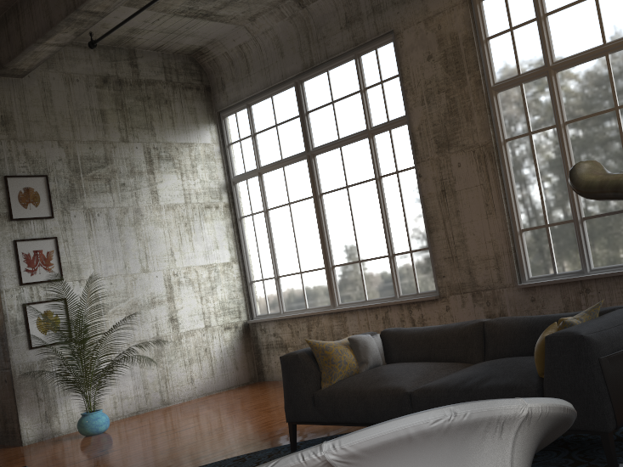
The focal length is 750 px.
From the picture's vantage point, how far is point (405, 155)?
952cm

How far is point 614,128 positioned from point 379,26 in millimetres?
3411

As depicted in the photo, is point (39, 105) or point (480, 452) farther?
point (39, 105)

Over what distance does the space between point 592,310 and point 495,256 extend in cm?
368

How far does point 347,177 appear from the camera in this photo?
1030 centimetres

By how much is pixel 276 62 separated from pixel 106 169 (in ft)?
9.42

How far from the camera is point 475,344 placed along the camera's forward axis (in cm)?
591

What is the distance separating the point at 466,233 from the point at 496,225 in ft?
1.43

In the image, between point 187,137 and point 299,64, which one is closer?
point 299,64

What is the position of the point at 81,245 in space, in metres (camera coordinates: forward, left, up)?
(10.35, 3.10, -0.17)

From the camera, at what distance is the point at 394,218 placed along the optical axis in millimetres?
9727

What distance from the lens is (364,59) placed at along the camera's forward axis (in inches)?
391

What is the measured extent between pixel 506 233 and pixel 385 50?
9.61 feet

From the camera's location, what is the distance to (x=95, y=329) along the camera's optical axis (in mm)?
9453

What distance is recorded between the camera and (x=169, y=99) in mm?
11697

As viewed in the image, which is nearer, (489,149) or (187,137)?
(489,149)

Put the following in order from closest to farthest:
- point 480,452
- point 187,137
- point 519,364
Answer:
point 480,452, point 519,364, point 187,137

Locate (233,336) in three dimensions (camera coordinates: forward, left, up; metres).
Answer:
(11.76, 1.21, -1.60)

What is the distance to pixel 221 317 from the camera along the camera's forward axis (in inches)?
459

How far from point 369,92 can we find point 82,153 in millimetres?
4039

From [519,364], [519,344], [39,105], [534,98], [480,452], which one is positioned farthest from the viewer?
[39,105]

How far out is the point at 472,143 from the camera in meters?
8.69

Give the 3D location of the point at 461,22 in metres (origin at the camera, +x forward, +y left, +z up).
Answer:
(8.68, -1.74, 2.45)
